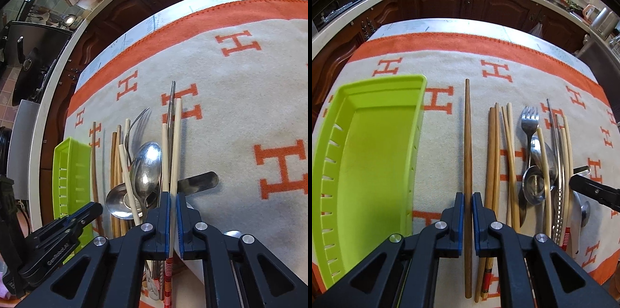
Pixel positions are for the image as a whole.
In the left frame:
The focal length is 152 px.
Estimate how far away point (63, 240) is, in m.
0.10
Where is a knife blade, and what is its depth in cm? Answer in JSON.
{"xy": [198, 182], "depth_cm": 12.4}
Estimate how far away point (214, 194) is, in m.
0.13
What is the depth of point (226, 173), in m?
0.12
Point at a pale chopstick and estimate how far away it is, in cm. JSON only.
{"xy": [176, 139], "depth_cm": 13.8}
